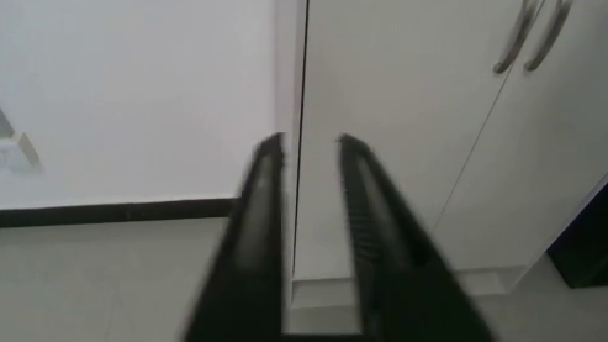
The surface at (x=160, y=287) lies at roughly 87.1 cm from the camera.
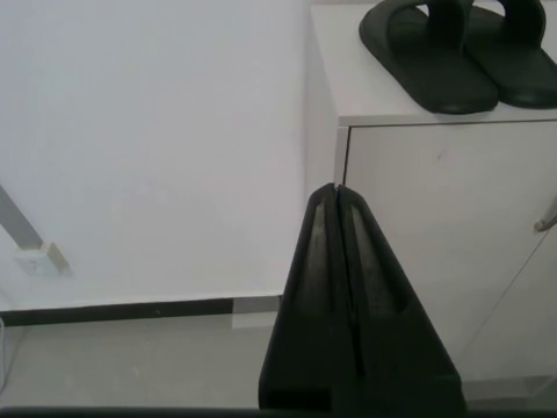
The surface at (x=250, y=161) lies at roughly 64.5 cm from the camera.
